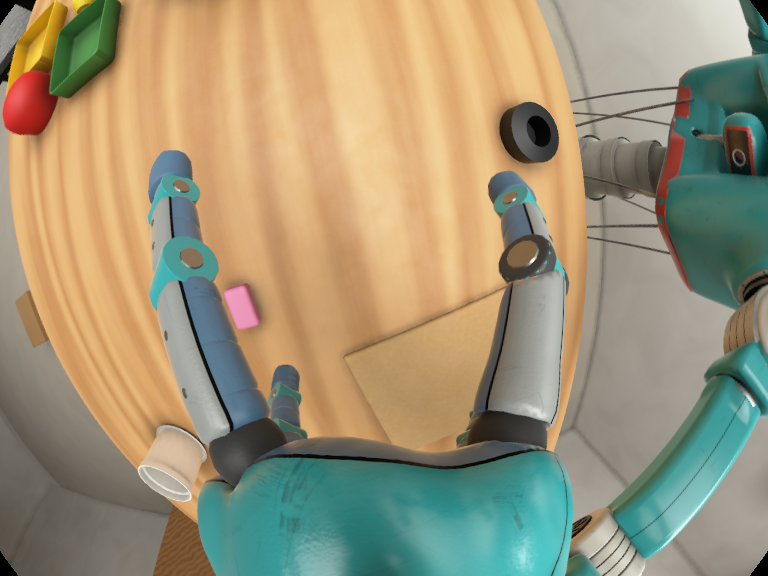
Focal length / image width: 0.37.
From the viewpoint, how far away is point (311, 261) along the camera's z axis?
267 millimetres

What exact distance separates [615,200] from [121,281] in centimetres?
177.2

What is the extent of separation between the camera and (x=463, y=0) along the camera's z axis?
0.640 feet

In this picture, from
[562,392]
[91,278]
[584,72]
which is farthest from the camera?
[584,72]

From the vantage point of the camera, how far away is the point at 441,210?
0.898 ft

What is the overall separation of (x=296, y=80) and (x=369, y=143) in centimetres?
9.9

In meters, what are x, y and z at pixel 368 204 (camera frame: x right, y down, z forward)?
(-0.015, -0.080, 0.260)

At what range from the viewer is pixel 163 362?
0.268 metres

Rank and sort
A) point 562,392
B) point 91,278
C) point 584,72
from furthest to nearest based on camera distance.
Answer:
point 584,72 > point 562,392 > point 91,278

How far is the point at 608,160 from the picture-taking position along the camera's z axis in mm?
421

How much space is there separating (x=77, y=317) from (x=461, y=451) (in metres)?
0.481

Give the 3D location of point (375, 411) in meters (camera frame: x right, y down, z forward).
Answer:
(-0.011, 0.155, 0.329)

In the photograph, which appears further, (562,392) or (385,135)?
(562,392)

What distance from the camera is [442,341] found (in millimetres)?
313

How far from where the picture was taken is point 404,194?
0.263 meters

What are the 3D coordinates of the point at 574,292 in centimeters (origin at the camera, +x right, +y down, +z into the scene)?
(27.6, 0.7, 34.2)

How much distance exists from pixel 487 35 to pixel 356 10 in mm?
151

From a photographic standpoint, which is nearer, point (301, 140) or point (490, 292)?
point (301, 140)

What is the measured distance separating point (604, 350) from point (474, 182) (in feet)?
5.787

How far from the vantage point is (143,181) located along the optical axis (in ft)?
0.671

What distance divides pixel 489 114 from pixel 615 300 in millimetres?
1566

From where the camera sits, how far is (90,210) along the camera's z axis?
193 mm

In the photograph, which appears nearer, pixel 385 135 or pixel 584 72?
pixel 385 135
